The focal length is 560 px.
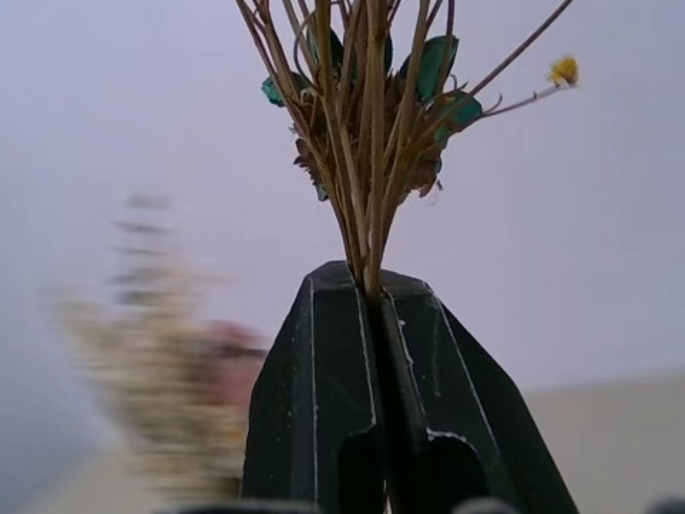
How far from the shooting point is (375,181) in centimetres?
8.8

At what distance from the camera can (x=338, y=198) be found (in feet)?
0.316

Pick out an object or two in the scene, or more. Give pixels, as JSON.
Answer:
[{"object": "cream-white bouquet", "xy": [171, 370]}]

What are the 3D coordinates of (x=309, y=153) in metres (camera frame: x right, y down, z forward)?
(-0.006, -0.019, 0.104)

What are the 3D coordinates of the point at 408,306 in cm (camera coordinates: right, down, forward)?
(0.9, 0.7, 7.9)

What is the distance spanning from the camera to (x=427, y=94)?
0.095 metres

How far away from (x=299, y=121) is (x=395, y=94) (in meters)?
0.017

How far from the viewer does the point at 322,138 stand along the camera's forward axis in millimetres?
97

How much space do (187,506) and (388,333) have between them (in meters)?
0.035

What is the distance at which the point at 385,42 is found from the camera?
9.2cm

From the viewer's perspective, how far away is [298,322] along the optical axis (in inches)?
3.04

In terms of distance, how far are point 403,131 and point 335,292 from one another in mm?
28

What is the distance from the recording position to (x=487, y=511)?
0.055 meters

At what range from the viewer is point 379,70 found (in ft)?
0.284
